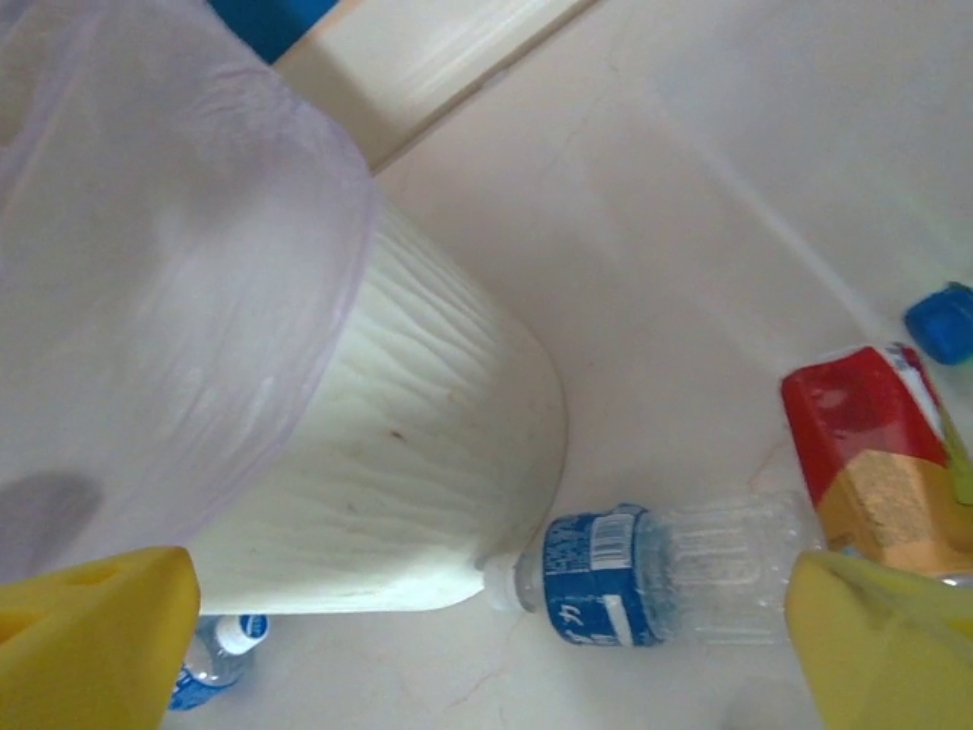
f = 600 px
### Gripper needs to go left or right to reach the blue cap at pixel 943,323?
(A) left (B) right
(B)

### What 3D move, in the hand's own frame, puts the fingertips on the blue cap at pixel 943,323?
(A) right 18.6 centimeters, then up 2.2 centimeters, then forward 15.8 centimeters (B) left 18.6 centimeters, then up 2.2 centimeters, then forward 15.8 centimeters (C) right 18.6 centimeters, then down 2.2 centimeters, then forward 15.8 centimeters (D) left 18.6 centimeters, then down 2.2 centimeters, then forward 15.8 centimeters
(C)

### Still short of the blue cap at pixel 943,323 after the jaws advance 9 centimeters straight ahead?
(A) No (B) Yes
(B)

